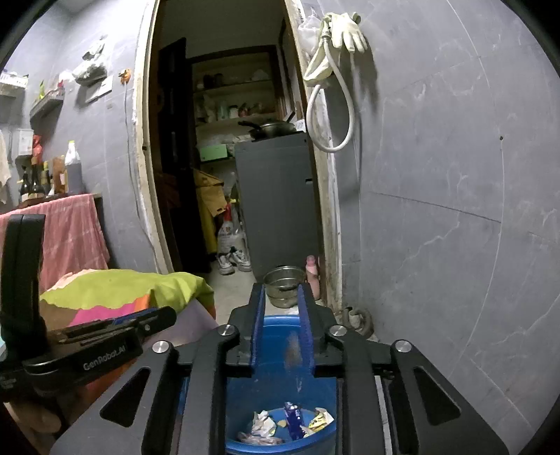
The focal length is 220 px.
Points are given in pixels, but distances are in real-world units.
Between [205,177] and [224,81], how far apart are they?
109.5cm

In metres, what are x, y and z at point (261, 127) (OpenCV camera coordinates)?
(-0.100, -0.674, 1.255)

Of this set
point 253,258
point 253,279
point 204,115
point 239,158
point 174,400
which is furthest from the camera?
point 204,115

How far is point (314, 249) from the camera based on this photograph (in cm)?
124.6

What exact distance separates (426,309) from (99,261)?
1.110 m

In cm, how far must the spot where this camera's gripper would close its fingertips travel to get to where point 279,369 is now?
35.2

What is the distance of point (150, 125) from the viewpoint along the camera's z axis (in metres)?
0.724

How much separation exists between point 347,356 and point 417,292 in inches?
22.82

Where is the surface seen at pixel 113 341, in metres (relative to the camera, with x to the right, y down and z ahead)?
(-0.093, 0.062, 0.084)

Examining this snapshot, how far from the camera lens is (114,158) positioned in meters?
0.664

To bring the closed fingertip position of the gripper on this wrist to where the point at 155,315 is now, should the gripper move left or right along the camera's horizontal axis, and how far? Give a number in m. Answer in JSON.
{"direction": "left", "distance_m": 0.104}

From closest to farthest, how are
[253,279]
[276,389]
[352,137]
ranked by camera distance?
1. [276,389]
2. [352,137]
3. [253,279]

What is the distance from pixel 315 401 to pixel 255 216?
95.1 cm

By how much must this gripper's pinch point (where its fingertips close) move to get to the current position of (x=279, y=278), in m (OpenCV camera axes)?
(0.009, 0.210, 1.033)

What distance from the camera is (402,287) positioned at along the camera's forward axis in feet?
1.866

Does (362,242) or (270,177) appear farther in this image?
(270,177)

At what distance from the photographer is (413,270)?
1.671 ft

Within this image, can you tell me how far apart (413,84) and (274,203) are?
91.3 cm

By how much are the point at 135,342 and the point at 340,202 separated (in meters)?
0.810

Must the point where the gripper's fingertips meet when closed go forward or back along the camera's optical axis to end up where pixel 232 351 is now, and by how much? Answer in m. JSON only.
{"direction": "back", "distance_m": 0.060}

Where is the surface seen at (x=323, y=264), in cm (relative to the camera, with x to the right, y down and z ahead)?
(21.0, 14.4, 97.5)

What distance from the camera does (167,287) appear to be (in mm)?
295

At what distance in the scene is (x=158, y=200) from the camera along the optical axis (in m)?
0.798

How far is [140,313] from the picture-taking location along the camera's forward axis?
0.160m

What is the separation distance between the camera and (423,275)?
1.532 feet

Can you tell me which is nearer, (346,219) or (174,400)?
(174,400)

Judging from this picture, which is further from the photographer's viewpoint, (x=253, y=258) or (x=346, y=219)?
(x=253, y=258)
